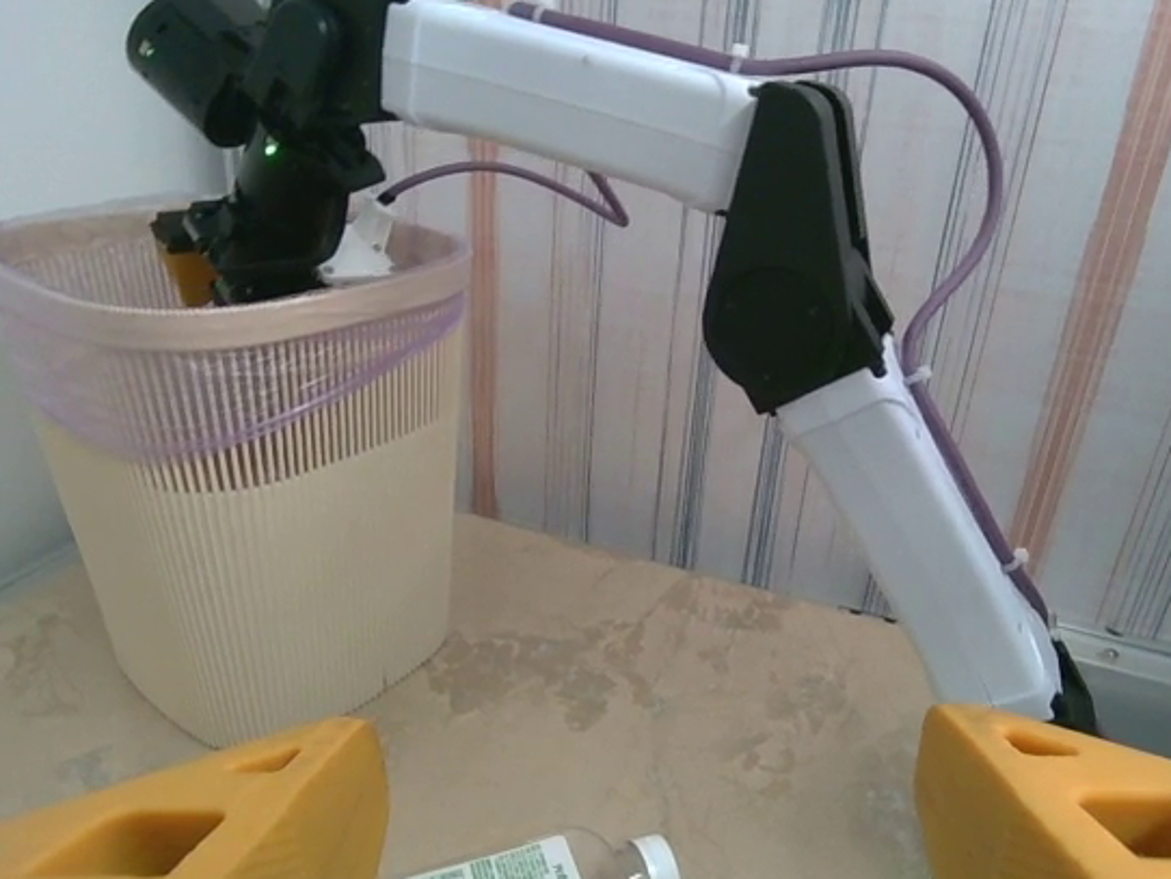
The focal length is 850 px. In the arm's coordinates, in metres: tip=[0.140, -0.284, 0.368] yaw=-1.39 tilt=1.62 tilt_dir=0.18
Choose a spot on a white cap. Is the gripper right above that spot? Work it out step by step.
White cap: at (662, 871)
Spot straight below the gripper: below the image
Offset right in the image ≈ 0.032 m
Offset up in the image ≈ 0.241 m
Image right, in the arm's axes = (cos(yaw), sin(yaw)) = (cos(-1.39), sin(-1.39)) = (0.180, -0.984)
Image up, in the arm's axes = (-sin(yaw), cos(yaw)) = (0.984, 0.180)
Move = offset right × image right + offset up × image up = 0.032 × (0.180, -0.984) + 0.241 × (0.984, 0.180) = (0.243, 0.012) m
New position = tip + move = (0.140, -0.284) + (0.243, 0.012) = (0.383, -0.272) m
Distance to move = √(0.243² + 0.012²) = 0.243 m
Lined up (within 0.02 m)? 0.243 ≥ 0.02, so no
